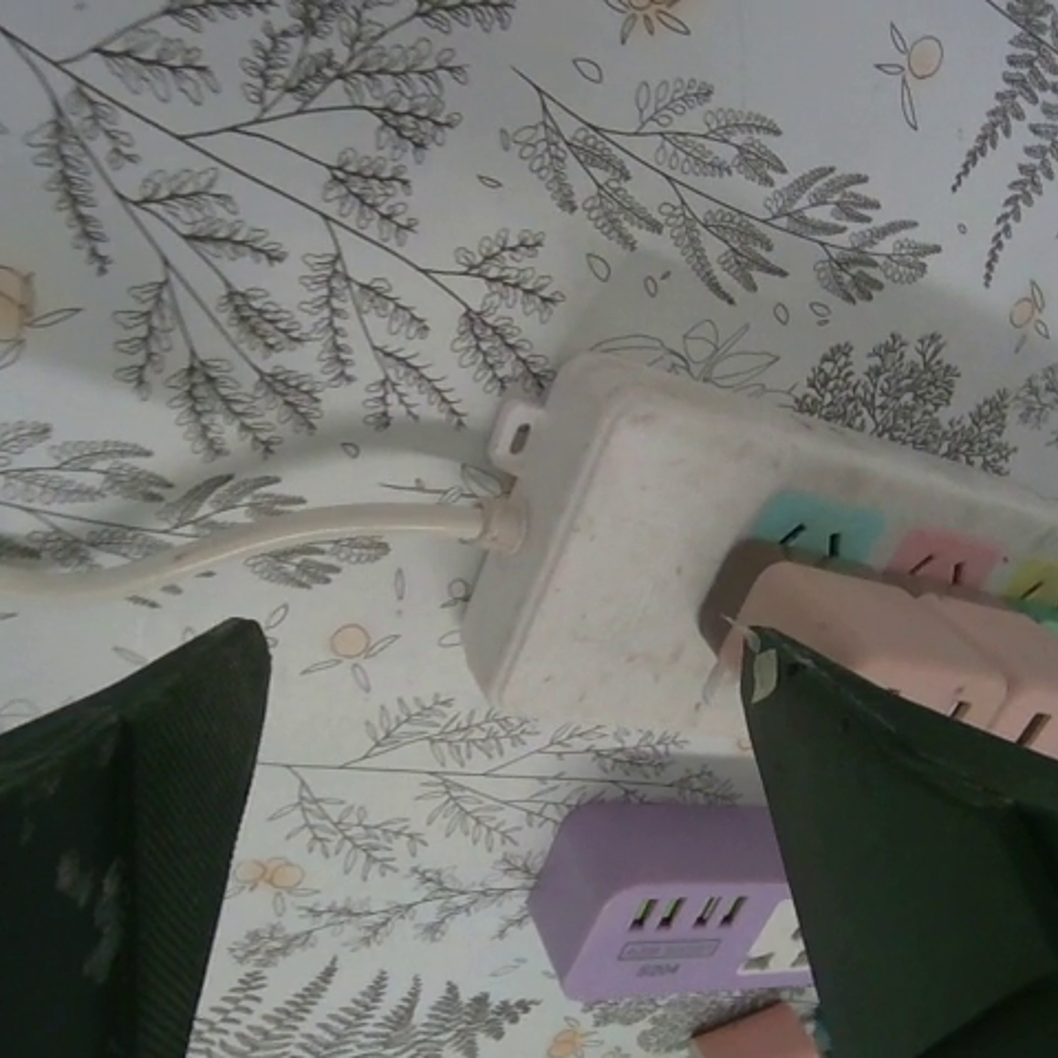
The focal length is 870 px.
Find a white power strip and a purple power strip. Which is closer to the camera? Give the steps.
White power strip: pixel (642, 468), depth ≈ 16.9 cm
Purple power strip: pixel (657, 898), depth ≈ 23.7 cm
Compare the depths: 16.9 < 23.7
Answer: white power strip
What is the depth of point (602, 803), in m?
0.257
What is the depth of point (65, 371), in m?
0.159
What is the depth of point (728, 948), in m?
0.260
